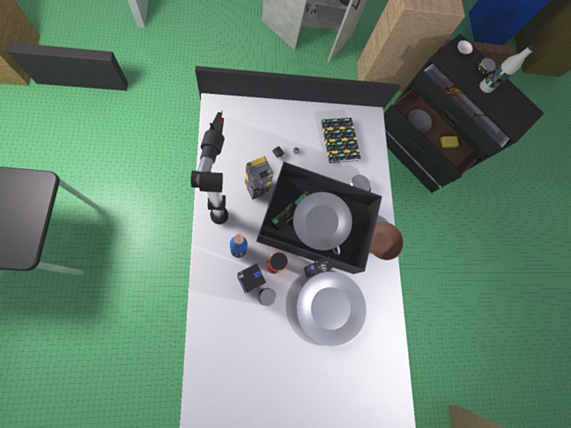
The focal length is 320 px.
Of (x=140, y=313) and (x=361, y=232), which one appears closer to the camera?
(x=361, y=232)

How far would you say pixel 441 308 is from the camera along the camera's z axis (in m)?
2.01

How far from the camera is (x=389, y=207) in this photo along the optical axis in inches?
53.52

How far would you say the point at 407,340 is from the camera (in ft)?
6.33

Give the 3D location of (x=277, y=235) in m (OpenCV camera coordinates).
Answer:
(-0.032, 0.082, 1.256)

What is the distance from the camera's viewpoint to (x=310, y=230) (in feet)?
3.91

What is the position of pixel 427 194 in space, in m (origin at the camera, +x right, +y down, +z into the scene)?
(0.967, -0.134, 2.207)

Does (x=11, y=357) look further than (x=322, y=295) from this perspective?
Yes

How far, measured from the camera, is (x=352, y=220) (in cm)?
131.8

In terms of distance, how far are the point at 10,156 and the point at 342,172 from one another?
1908 mm

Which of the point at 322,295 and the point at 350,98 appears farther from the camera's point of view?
the point at 350,98

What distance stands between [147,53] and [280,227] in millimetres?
1732

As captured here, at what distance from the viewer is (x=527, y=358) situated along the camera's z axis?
200.9 centimetres

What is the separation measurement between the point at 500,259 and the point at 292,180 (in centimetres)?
169.5

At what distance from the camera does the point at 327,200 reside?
1202 mm

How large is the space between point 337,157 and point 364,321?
0.66 meters

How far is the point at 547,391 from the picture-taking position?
1.97 m
